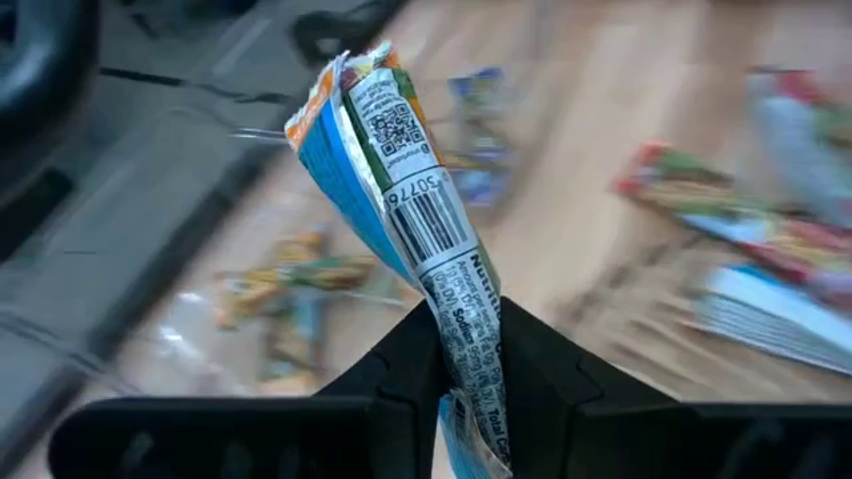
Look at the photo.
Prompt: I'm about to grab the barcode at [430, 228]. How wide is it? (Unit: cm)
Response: 1.2 cm

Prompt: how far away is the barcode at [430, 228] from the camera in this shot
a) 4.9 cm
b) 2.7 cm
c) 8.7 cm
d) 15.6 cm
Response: c

